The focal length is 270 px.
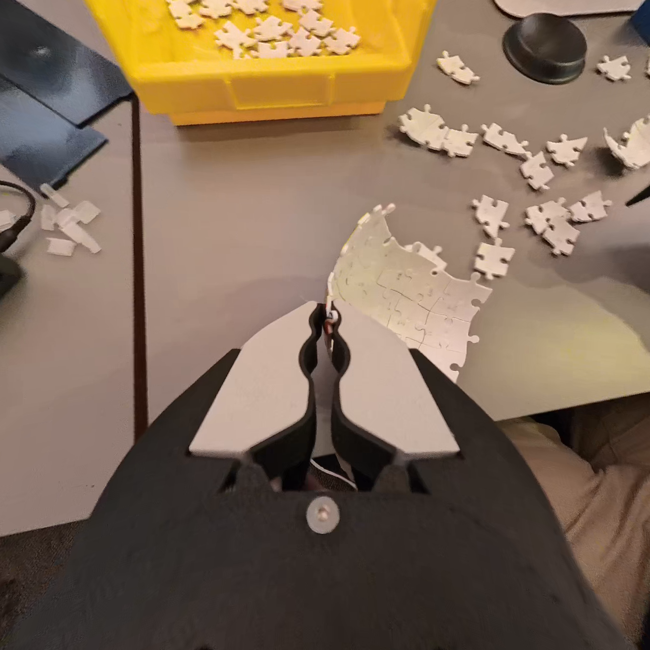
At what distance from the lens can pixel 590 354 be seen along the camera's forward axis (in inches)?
8.46

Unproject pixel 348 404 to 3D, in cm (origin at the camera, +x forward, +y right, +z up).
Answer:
(7.4, 0.6, -2.2)

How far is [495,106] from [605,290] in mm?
203

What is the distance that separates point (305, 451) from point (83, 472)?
0.196 m

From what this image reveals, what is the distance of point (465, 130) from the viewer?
0.840 feet

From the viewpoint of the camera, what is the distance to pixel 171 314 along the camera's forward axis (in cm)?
19.9

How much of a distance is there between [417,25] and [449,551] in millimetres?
287

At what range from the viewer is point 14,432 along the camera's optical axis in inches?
7.20

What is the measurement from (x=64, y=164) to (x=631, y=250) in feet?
1.630

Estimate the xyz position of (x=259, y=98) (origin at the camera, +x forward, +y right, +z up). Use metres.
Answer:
(0.207, -0.050, 0.173)

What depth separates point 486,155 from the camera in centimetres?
25.5

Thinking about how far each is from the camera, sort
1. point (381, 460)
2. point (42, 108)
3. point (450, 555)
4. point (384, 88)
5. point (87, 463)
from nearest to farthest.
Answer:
point (450, 555)
point (381, 460)
point (87, 463)
point (384, 88)
point (42, 108)

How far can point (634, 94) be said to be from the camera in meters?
0.289

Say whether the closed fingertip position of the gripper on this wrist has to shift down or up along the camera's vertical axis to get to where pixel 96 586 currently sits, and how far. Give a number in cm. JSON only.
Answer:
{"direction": "down", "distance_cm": 5.0}

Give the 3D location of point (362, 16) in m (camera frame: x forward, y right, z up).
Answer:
(0.264, 0.037, 0.298)

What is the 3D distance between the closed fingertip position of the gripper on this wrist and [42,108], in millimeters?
326

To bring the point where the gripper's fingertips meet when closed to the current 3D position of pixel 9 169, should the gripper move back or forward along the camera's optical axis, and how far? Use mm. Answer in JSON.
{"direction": "forward", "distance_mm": 83}

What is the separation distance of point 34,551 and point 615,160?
53.66 inches

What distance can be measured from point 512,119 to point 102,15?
33.3 cm

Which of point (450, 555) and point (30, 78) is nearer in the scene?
point (450, 555)

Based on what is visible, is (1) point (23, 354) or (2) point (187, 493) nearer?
(2) point (187, 493)

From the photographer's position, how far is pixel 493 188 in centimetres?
24.7

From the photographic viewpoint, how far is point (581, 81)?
11.33 inches

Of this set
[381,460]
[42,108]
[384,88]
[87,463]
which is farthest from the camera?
[42,108]

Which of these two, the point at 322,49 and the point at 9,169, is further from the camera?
the point at 322,49

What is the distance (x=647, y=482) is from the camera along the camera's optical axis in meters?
0.247

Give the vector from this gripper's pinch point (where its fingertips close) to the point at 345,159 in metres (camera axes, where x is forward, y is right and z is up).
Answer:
(0.100, 0.018, 0.137)
